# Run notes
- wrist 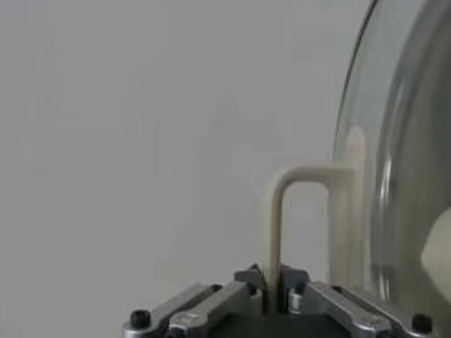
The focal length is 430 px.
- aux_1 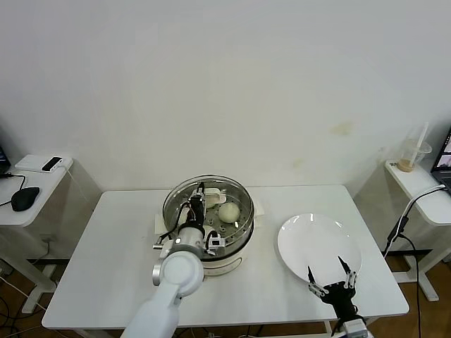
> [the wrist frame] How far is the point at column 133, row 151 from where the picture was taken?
484 mm
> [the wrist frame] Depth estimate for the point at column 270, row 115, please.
485 mm
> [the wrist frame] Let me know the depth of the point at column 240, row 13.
473 mm
